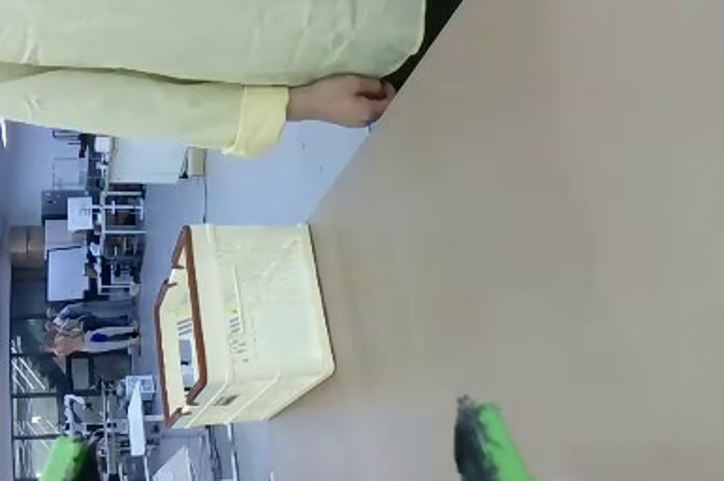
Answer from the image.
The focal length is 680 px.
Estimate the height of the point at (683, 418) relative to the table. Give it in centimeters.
It's 0.0 centimetres up.
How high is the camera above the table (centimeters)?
It's 40.5 centimetres up.
